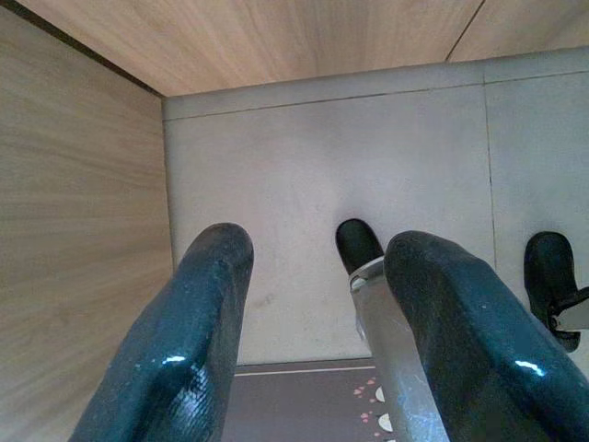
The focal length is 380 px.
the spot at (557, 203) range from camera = 61.9cm
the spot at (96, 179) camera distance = 49.3cm
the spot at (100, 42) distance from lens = 44.2cm
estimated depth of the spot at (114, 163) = 53.3cm
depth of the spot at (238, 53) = 50.7cm
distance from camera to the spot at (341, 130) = 65.4cm
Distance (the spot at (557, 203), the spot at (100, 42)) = 71.6cm
